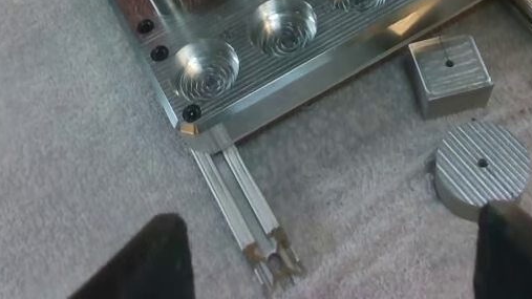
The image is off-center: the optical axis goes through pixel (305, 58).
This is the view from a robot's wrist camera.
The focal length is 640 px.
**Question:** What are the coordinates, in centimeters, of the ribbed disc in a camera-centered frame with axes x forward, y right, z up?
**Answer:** (34.7, 9.5, -5.6)

